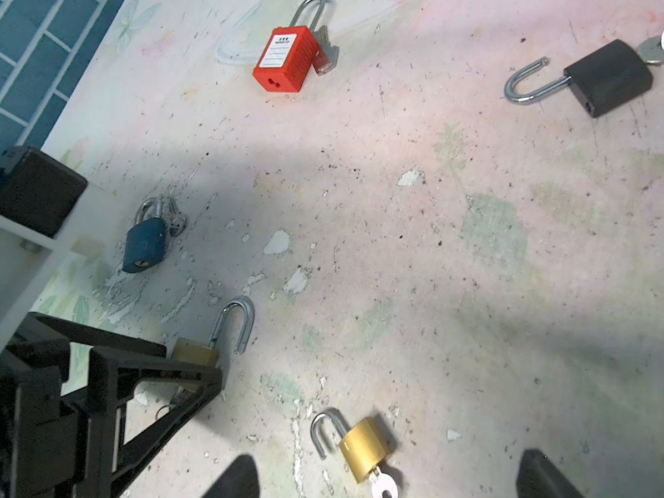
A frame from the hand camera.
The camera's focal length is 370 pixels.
Q: If this photo were flipped vertically, which side would the small silver key at (648, 50) be on, left or right?
Options: right | left
A: right
Q: Which way should the blue padlock at (157, 221) slide to get closer to the centre of the photo, left or right?
Options: left | right
A: right
Q: If you push the small silver key at (648, 50) sideways from its left side, as seen from the camera, does it move toward the gripper or away from the gripper?
Options: away from the gripper | toward the gripper
A: away from the gripper
Q: By the rule that equal-sized things look smaller with distance, which of two equal-sized objects at these positions would seem smallest, the red padlock at (297, 50) or the small brass padlock at (364, 446)?
Options: the red padlock | the small brass padlock
A: the red padlock
Q: Starting at the small brass padlock at (364, 446) in the picture, which direction, left or right, leads horizontally to the blue padlock at (157, 221)?
Options: right | left
A: left
Q: Would it be incorrect to say the small brass padlock at (364, 446) sits farther from the lens than the blue padlock at (157, 221)?
Options: no | yes
A: yes
